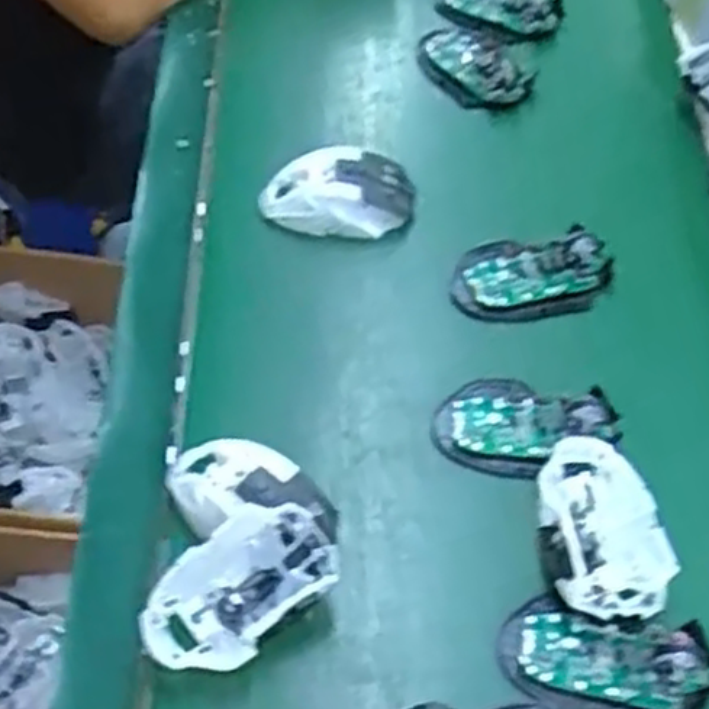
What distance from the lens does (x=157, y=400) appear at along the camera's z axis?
70.0 centimetres

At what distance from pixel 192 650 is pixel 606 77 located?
0.611 meters

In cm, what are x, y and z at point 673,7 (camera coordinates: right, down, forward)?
(28.2, -30.5, 97.6)

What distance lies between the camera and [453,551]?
2.062 ft

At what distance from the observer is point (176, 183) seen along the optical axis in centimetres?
84.6

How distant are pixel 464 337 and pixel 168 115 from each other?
326 millimetres

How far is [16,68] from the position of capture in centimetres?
121.8

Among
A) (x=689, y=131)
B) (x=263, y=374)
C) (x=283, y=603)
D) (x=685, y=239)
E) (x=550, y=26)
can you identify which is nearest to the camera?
(x=283, y=603)

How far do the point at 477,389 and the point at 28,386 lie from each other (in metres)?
0.711

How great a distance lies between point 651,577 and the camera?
0.600 m

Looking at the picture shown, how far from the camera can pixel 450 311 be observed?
75.6cm

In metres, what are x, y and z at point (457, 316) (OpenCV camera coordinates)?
(0.073, -0.026, 0.753)

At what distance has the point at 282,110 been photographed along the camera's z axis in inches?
34.88

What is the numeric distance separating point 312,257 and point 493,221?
0.142 meters

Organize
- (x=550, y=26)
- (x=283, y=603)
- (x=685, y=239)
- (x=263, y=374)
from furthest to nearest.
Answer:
1. (x=550, y=26)
2. (x=685, y=239)
3. (x=263, y=374)
4. (x=283, y=603)

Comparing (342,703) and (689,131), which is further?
(689,131)

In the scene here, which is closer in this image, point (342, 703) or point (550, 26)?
point (342, 703)

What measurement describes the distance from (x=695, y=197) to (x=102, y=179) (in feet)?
2.580

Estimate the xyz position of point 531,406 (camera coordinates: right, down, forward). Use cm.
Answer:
(11.6, 3.5, 68.9)

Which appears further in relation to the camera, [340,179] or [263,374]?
[340,179]

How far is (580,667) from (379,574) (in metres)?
0.128

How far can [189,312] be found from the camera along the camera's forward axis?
0.738 m

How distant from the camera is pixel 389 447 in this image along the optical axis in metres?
0.675
